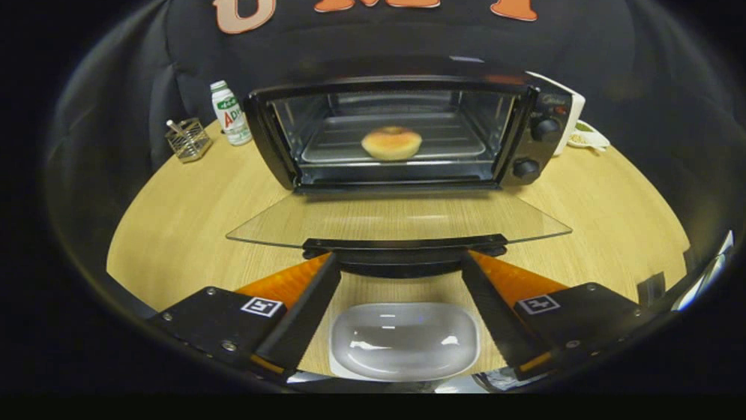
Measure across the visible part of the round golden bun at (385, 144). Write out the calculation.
Actual size ≈ 7.2 cm
Edges: (361, 144), (420, 144)
Size in pixels = 420 − 361 = 59 px
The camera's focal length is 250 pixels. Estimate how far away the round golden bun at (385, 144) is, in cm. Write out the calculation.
Depth = focal length × actual size / size in pixels = 250 × 7.2 / 59 = 30.5 cm
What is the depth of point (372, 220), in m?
0.31
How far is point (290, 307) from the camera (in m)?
0.08
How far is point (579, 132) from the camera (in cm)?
54.2
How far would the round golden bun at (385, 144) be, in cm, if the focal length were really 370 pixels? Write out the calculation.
Depth = focal length × actual size / size in pixels = 370 × 7.2 / 59 = 45.2 cm
